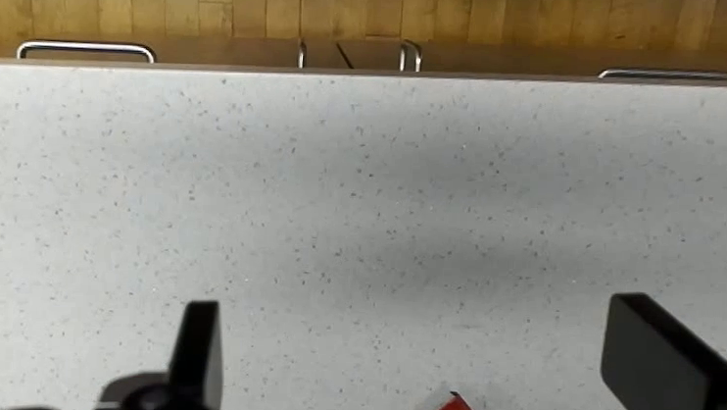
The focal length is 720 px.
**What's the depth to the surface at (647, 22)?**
Maybe 129 cm.

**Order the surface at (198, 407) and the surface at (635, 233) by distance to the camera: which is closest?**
The surface at (198, 407) is closer to the camera.

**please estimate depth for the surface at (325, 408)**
Somewhere near 49 cm.

